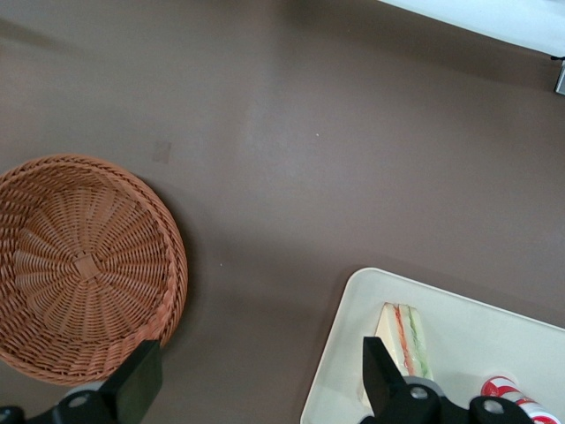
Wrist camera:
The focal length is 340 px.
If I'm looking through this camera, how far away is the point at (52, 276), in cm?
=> 47.2 cm
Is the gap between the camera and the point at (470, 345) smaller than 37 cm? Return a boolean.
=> false
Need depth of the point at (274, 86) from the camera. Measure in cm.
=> 46.7 cm
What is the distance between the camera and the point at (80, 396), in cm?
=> 10.1 cm
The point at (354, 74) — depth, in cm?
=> 46.4 cm
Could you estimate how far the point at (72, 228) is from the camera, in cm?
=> 46.9 cm
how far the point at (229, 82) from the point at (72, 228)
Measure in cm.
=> 29.5 cm
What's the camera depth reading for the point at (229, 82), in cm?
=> 46.8 cm
